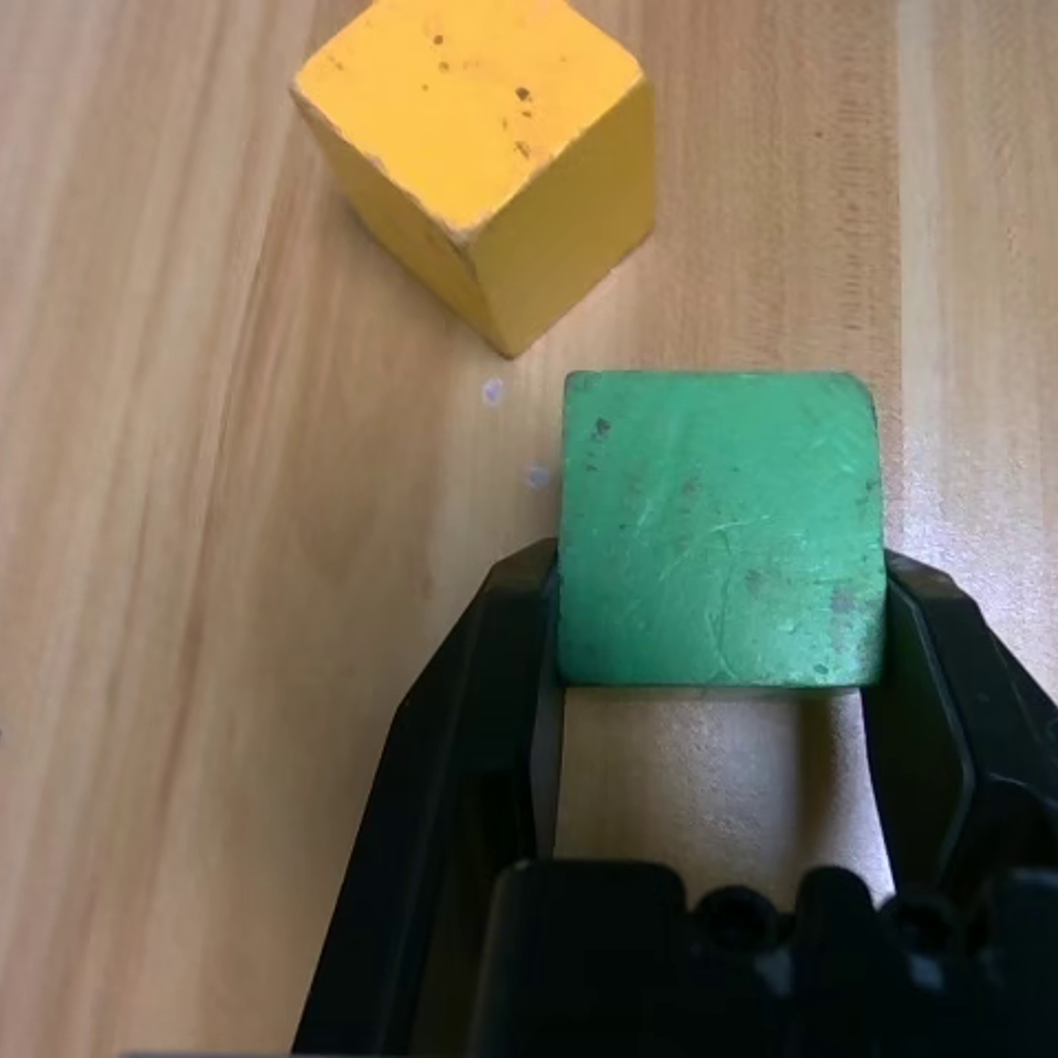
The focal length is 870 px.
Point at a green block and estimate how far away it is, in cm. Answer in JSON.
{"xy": [721, 549], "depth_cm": 10.1}
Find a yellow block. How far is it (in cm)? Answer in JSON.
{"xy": [486, 126], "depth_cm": 12.3}
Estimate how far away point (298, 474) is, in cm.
15.1
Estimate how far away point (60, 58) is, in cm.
17.7
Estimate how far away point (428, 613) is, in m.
0.143
